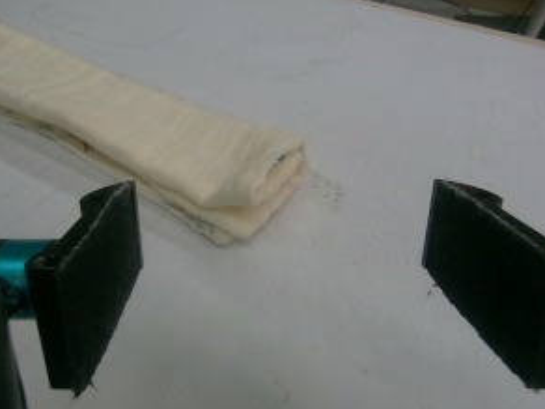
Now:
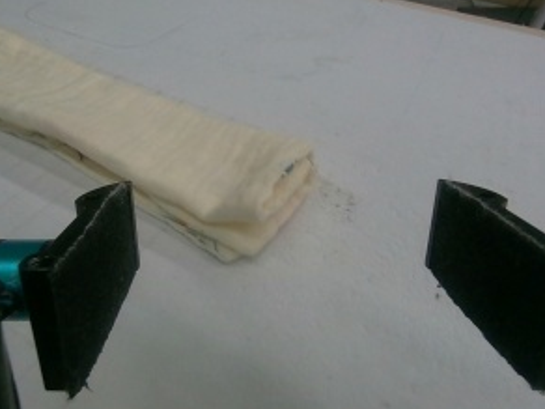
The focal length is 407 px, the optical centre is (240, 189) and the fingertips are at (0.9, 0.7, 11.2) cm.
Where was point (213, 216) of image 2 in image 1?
[210, 201]
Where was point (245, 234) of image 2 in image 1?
[239, 217]
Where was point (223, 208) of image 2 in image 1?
[219, 194]
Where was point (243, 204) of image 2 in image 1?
[238, 189]
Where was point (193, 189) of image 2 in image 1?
[192, 177]
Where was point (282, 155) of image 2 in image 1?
[275, 147]
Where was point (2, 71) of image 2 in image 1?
[12, 65]
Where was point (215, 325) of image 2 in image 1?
[210, 301]
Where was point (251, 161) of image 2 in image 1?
[246, 152]
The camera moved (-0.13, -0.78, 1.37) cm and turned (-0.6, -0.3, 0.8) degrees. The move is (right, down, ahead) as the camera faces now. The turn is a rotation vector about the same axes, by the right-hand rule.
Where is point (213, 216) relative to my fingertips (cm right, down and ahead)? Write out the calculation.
Match in image 1: (210, 201)
Lens distortion: small
With the camera's turn undone = (210, 201) rotated by (0.6, 0.3, -0.8) degrees = (212, 197)
Parallax in y = 197 - 216 = -19 px
Pixels from centre = 197 - 189 = 8 px
Depth = (focal length × move down - pixels from centre × move ahead) / parallax = (407 × (-0.78) - 8 × 1.37) / (-19) = (-317.46 - 10.96) / (-19) = -328.42 / (-19) = 17.3 cm
Right of the camera = (x - centre x) × depth / focal length = (213 - 240) × 17.3 / 407 = -1.1 cm
Down from the camera = (y - centre y) × depth / focal length = (216 - 189) × 17.3 / 407 = 1.1 cm
From the fingertips = (right, down, depth) - fingertips = (-1.1, 1.1, 17.3) - (0.9, 0.7, 11.2) = (-2.0, 0.4, 6.1) cm
Between the fingers? no
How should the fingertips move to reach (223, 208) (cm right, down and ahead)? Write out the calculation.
Match in image 1: (219, 194)
Lens distortion: small
With the camera's turn undone = (219, 194) rotated by (0.6, 0.3, -0.8) degrees = (221, 190)
Parallax in y = 190 - 208 = -18 px
Pixels from centre = 190 - 189 = 1 px
Depth = (focal length × move down - pixels from centre × move ahead) / parallax = (407 × (-0.78) - 1 × 1.37) / (-18) = (-317.46 - 1.37) / (-18) = -318.83 / (-18) = 17.7 cm
Right of the camera = (x - centre x) × depth / focal length = (223 - 240) × 17.7 / 407 = -0.7 cm
Down from the camera = (y - centre y) × depth / focal length = (208 - 189) × 17.7 / 407 = 0.8 cm
From the fingertips = (right, down, depth) - fingertips = (-0.7, 0.8, 17.7) - (0.9, 0.7, 11.2) = (-1.6, 0.1, 6.5) cm
Between the fingers? no
